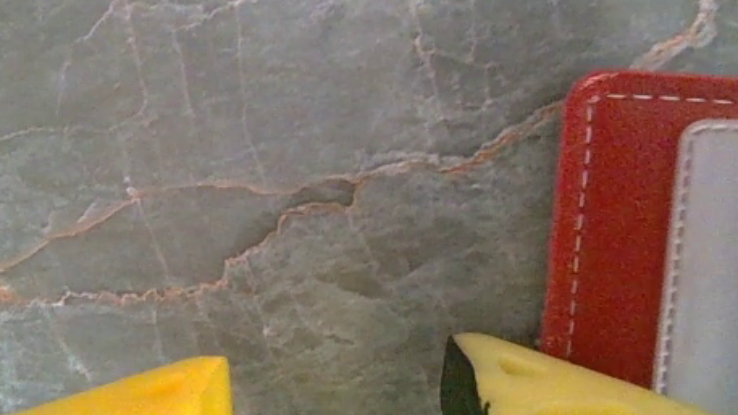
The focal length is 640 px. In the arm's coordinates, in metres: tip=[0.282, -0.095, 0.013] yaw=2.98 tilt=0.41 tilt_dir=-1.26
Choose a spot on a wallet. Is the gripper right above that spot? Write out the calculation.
Wallet: at (701, 268)
Spot straight below the gripper: (344, 354)
Gap right in the image: about 0.050 m
Gap up in the image: about 0.016 m
Image right, in the arm's axes = (cos(yaw), sin(yaw)) = (cos(2.98), sin(2.98)) = (-0.987, 0.161)
Image up, in the arm's axes = (-sin(yaw), cos(yaw)) = (-0.161, -0.987)
Move = gap right * image right + gap up * image up = 0.050 * (-0.987, 0.161) + 0.016 * (-0.161, -0.987) = (-0.052, -0.008) m
New position = tip + move = (0.282, -0.095) + (-0.052, -0.008) = (0.230, -0.103) m
Length of the move = sqrt((-0.052)^2 + (-0.008)^2) = 0.053 m
Lined up (within 0.02 m)? 0.053 >= 0.02, so no
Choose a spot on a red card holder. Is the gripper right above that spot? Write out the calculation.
Red card holder: at (625, 120)
Spot straight below the gripper: (344, 354)
Gap right in the image: about 0.040 m
Gap up in the image: about 0.037 m
Image right, in the arm's axes = (cos(yaw), sin(yaw)) = (cos(2.98), sin(2.98)) = (-0.987, 0.161)
Image up, in the arm's axes = (-sin(yaw), cos(yaw)) = (-0.161, -0.987)
Move = gap right * image right + gap up * image up = 0.040 * (-0.987, 0.161) + 0.037 * (-0.161, -0.987) = (-0.045, -0.030) m
New position = tip + move = (0.282, -0.095) + (-0.045, -0.030) = (0.237, -0.125) m
Length of the move = sqrt((-0.045)^2 + (-0.030)^2) = 0.054 m
Lined up (within 0.02 m)? 0.054 >= 0.02, so no
